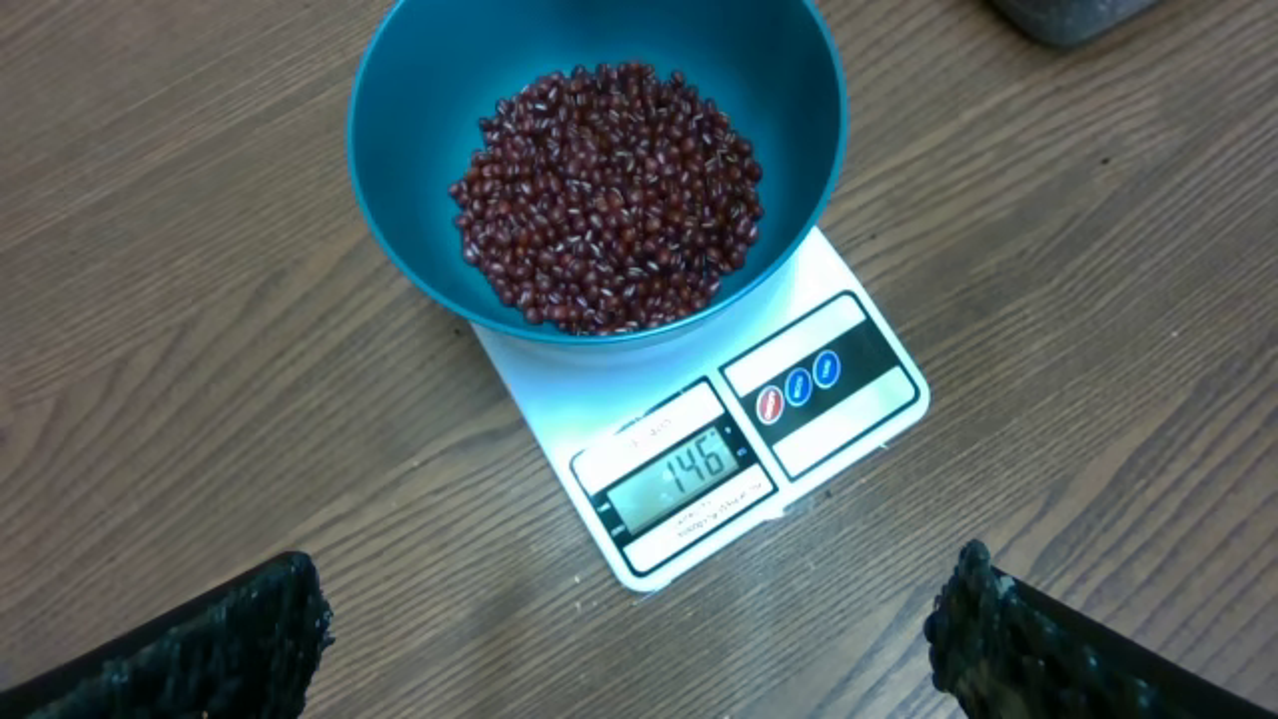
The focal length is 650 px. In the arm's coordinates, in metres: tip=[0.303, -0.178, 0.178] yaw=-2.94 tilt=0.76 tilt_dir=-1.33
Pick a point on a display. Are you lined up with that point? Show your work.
Display: pixel (699, 462)
Going straight down, the gripper lands at: (655, 572)
Offset right in the image ≈ 0.018 m
Offset up in the image ≈ 0.043 m
Image right, in the arm's axes = (cos(yaw), sin(yaw)) = (cos(-2.94), sin(-2.94)) = (-0.980, -0.200)
Image up, in the arm's axes = (-sin(yaw), cos(yaw)) = (0.200, -0.980)
Move = offset right × image right + offset up × image up = 0.018 × (-0.980, -0.200) + 0.043 × (0.200, -0.980) = (-0.009, -0.046) m
Target = tip + move = (0.303, -0.178) + (-0.009, -0.046) = (0.294, -0.224) m
Distance to move = √((-0.009)² + (-0.046)²) = 0.047 m
Lined up (within 0.02 m)? 0.047 ≥ 0.02, so no
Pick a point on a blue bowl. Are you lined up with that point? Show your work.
Blue bowl: pixel (454, 56)
Going straight down, the gripper lands at: (655, 572)
Offset right in the image ≈ -0.078 m
Offset up in the image ≈ 0.194 m
Image right, in the arm's axes = (cos(yaw), sin(yaw)) = (cos(-2.94), sin(-2.94)) = (-0.980, -0.200)
Image up, in the arm's axes = (-sin(yaw), cos(yaw)) = (0.200, -0.980)
Move = offset right × image right + offset up × image up = -0.078 × (-0.980, -0.200) + 0.194 × (0.200, -0.980) = (0.115, -0.175) m
Target = tip + move = (0.303, -0.178) + (0.115, -0.175) = (0.418, -0.353) m
Distance to move = √(0.115² + (-0.175)²) = 0.209 m
Lined up (within 0.02 m)? 0.209 ≥ 0.02, so no
